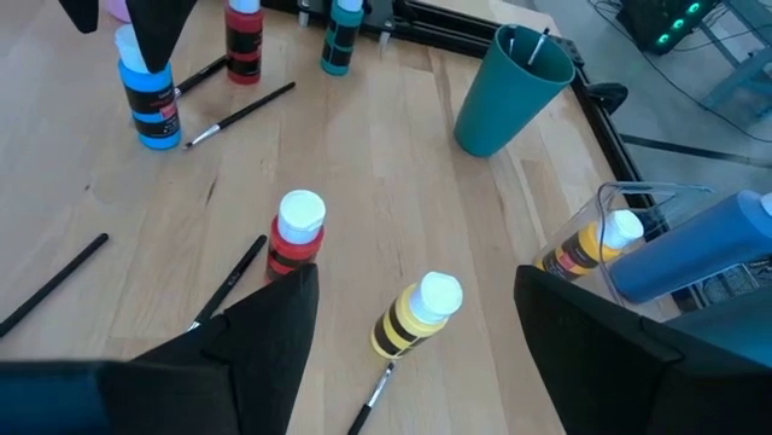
quick check: the blue bottle at column 721, row 239 left or right of the tool tip
Return JSON. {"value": "right"}
Give the straight-line distance between the yellow-striped bottle at column 414, row 319 and the tool tip. Answer in centimetres. Return JSON. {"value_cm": 13.9}
would 36 cm of forward travel leave the gripper short of the yellow bottle at column 569, row 261
Return JSON. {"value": false}
From the wrist camera, does the red bottle at column 250, row 19 show up left or right of the gripper? Return JSON. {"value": "left"}
Q: lateral offset of the yellow bottle at column 569, row 261 from the end effector's fingertips. Answer in centimetres. Return JSON. Count right as positive. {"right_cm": 15.3}
Homework: in the wrist camera image, how far above or below the gripper axis is the red bottle at column 250, row 19? Answer in centimetres. Return JSON. Use signs: + is up. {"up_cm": 9.6}
How much farther forward along the gripper's axis is the red bottle at column 250, row 19 than the fingertips? Answer in centimetres. Return JSON. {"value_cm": 29.6}
